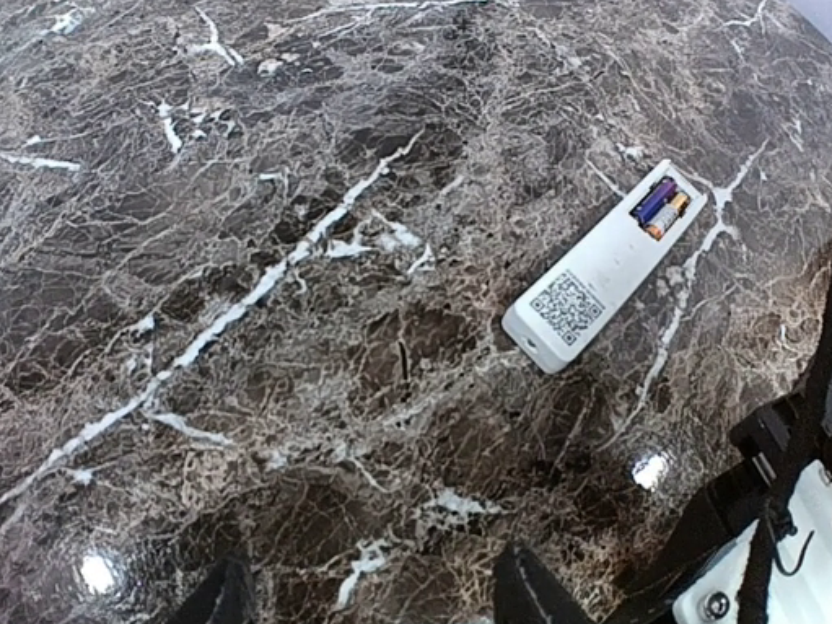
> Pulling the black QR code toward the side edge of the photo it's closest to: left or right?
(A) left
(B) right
B
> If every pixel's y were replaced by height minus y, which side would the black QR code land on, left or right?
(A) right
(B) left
A
